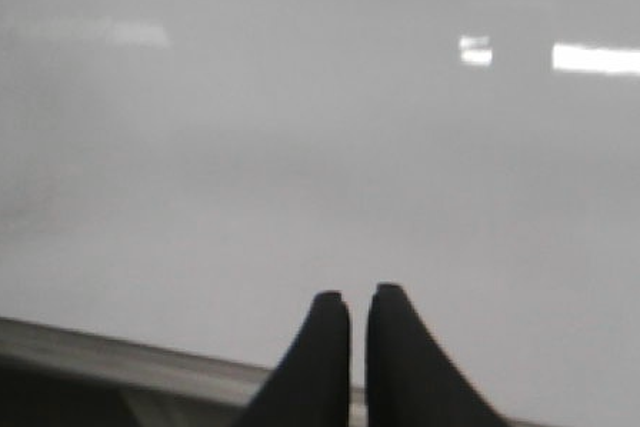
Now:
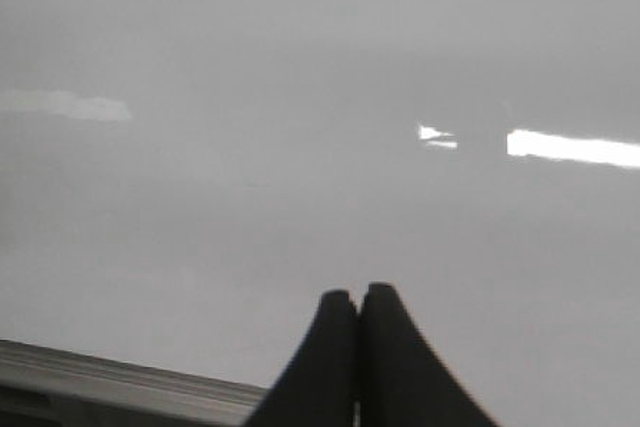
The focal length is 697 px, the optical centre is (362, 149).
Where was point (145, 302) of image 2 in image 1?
[195, 294]
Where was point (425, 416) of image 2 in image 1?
on the gripper
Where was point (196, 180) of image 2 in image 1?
[240, 175]
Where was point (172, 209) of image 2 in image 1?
[217, 203]
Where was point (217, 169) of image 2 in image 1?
[261, 164]
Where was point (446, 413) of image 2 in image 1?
on the gripper
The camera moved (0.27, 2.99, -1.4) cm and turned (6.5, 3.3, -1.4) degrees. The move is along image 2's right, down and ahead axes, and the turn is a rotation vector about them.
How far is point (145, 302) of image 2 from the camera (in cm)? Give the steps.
Match in image 1: (195, 294)
Lens distortion: small
With the camera's turn undone = (195, 294) rotated by (-6.5, -3.3, 1.4) degrees = (141, 377)
Parallax in y = 377 - 302 = 75 px
Pixels from centre = 377 - 149 = 228 px
Depth = (focal length * move down - pixels from centre * move ahead) / parallax = (697 * 2.99 - 228 * (-1.4)) / 75 = (2084.03 - (-319.2)) / 75 = 2403.23 / 75 = 32.0 cm
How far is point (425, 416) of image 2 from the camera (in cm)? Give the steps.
Match in image 1: it moves with the camera, so can't triangulate
Estimated depth ~ 7.7 cm
